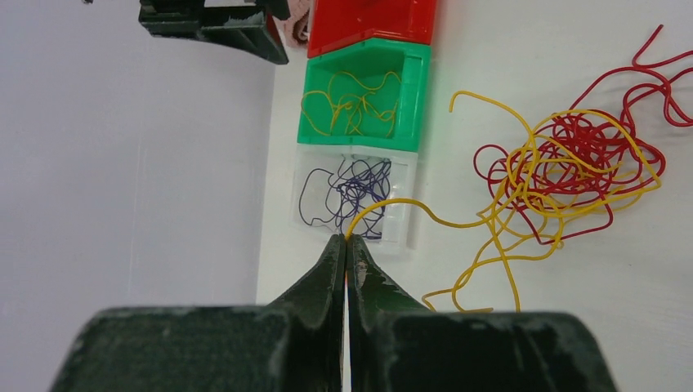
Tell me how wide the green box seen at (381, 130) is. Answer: 12.0 centimetres
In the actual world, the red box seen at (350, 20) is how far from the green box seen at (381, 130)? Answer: 18.2 centimetres
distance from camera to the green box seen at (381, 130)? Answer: 48.4 centimetres
